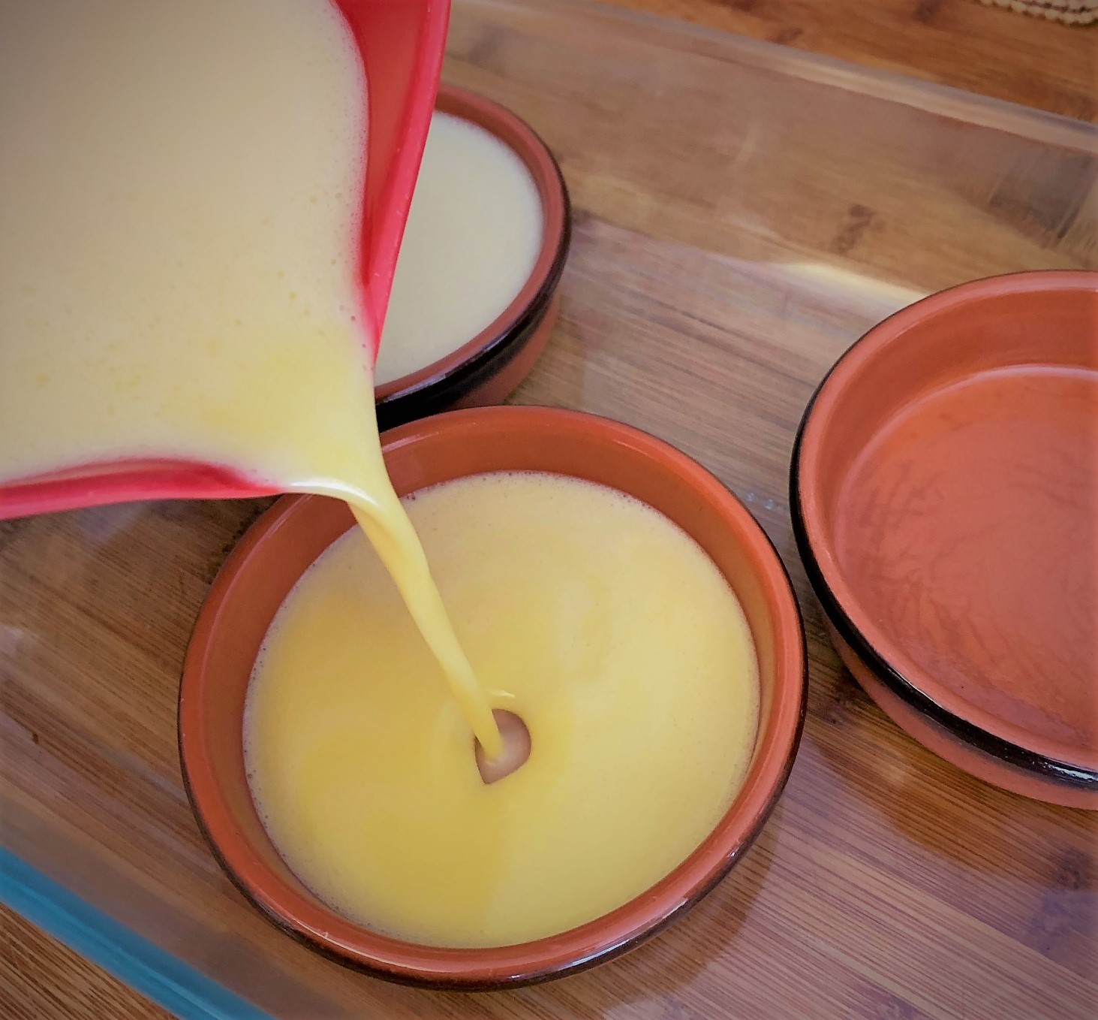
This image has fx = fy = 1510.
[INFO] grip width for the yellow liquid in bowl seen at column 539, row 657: 0.10 m
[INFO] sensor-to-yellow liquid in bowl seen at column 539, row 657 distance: 0.31 m
